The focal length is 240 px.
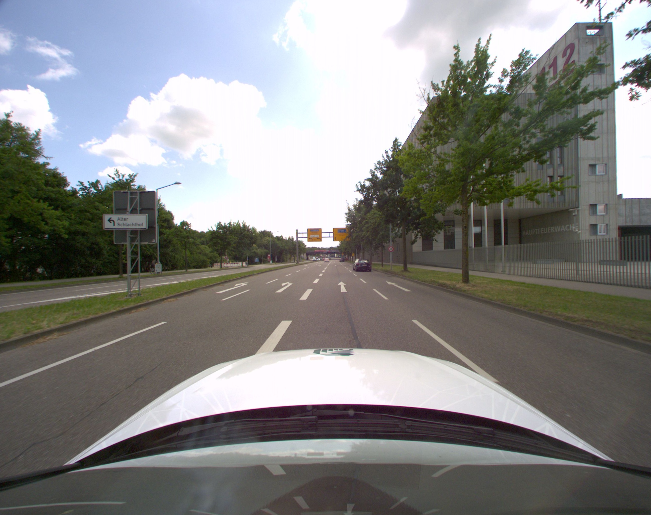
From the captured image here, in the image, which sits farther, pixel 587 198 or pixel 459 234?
pixel 459 234

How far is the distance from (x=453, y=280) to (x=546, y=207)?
88.5 feet

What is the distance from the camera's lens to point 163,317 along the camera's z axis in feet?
20.8

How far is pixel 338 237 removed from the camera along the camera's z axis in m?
54.8

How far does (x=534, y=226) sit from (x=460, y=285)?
3771 centimetres

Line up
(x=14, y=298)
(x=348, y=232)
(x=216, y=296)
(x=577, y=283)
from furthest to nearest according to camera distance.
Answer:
(x=348, y=232), (x=577, y=283), (x=14, y=298), (x=216, y=296)

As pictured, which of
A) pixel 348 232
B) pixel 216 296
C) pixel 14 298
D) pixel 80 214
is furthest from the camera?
pixel 348 232

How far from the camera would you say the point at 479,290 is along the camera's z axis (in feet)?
31.6

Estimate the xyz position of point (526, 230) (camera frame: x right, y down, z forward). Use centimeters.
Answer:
(3189, -409, 3947)

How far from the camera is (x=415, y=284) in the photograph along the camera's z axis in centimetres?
1338

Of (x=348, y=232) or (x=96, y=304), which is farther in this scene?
(x=348, y=232)

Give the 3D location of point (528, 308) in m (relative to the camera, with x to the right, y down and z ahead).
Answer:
(5.21, 1.35, 6.40)

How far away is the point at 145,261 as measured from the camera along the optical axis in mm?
38735

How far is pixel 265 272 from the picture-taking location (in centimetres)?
2474

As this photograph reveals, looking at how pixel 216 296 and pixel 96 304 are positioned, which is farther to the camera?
pixel 216 296

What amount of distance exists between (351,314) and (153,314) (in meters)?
5.33

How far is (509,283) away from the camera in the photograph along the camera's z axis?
502 inches

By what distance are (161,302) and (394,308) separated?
7.77 m

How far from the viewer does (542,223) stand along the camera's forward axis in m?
36.4

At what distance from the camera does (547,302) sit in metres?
7.35

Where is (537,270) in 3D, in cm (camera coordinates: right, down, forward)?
(1340, 92, 1572)

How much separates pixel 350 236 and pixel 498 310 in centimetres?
4228

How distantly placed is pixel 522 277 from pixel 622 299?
27.7ft
